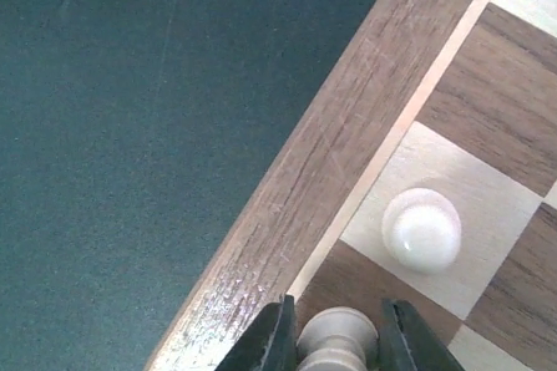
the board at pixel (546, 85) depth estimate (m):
0.100
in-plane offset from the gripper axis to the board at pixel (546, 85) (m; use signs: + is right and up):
+0.042, +0.042
